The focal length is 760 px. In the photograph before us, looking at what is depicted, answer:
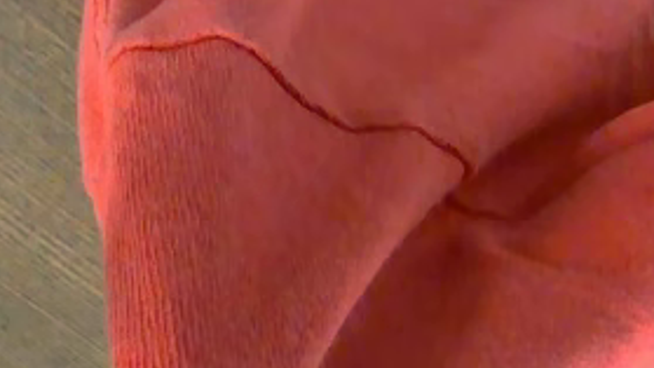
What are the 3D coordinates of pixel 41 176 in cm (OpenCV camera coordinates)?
(-9.3, -0.3, 23.7)

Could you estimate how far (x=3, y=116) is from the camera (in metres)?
0.233

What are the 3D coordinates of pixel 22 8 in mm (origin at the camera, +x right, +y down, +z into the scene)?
(-94, -55, 230)

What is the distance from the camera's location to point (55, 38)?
0.765 feet

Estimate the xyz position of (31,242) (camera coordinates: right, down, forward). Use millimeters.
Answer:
(-97, 19, 239)

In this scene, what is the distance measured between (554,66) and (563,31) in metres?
0.011

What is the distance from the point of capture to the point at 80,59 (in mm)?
234

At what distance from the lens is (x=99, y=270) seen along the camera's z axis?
0.803 ft

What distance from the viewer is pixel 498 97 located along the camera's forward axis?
0.232 metres

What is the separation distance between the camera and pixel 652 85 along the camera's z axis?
0.815 feet

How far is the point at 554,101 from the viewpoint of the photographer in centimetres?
23.8

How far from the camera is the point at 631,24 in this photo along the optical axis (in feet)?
0.818

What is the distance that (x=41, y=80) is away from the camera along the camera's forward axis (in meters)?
0.234
